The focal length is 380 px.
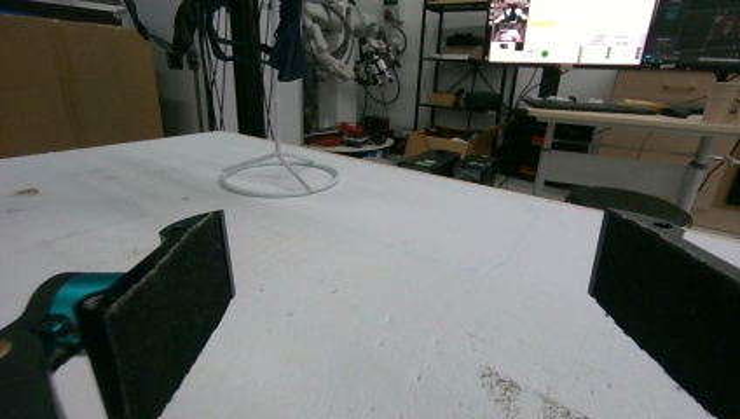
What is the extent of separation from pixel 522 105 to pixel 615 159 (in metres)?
1.415

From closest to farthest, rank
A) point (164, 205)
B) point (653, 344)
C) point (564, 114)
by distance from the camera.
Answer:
1. point (653, 344)
2. point (164, 205)
3. point (564, 114)

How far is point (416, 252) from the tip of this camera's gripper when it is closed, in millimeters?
182

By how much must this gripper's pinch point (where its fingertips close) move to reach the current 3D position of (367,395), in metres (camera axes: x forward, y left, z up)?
(0.051, 0.010, -0.074)

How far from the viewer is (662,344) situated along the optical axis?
6.9 centimetres

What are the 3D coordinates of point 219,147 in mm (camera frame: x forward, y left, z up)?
(599, 239, 97)

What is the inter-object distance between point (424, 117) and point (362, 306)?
11.186 ft

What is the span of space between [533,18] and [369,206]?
1.526 metres

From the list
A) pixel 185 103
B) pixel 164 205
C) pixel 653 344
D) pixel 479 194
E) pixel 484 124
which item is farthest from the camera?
pixel 484 124

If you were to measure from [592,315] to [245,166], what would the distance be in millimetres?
396

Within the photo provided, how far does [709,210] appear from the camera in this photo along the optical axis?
2.026 m

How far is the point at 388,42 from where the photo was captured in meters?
3.252

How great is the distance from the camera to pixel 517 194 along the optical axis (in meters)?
0.427

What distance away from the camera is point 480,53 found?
2.876 metres

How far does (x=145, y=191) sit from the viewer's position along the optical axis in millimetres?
396

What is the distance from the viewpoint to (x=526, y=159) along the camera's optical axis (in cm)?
267.8

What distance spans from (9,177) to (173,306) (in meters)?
0.508

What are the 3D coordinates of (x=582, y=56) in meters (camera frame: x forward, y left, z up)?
(1.514, -0.851, 0.611)

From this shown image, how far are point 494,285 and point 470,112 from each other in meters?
3.111

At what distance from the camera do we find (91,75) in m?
1.717

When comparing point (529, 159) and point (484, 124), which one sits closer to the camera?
point (529, 159)

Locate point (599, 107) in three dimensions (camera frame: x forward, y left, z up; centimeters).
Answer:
(135.8, -82.6, 36.5)

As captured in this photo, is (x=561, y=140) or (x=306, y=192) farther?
(x=561, y=140)

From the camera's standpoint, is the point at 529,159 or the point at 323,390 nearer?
the point at 323,390

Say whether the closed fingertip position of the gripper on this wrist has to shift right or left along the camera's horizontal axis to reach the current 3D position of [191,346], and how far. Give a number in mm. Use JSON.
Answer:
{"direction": "left", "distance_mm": 45}

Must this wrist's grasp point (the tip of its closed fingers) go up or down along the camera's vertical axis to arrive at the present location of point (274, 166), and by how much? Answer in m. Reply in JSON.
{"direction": "up", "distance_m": 0.062}

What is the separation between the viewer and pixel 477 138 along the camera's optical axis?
8.377 feet
